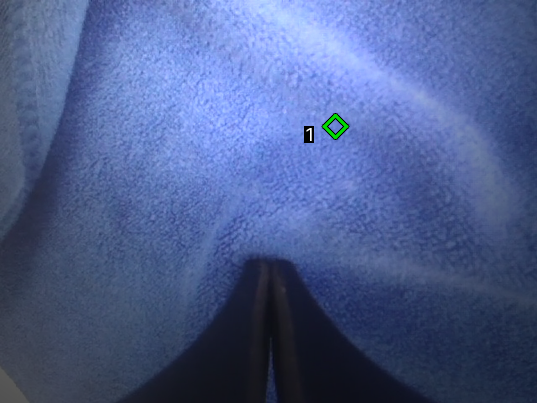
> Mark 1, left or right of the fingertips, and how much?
1.6 centimeters to the right.
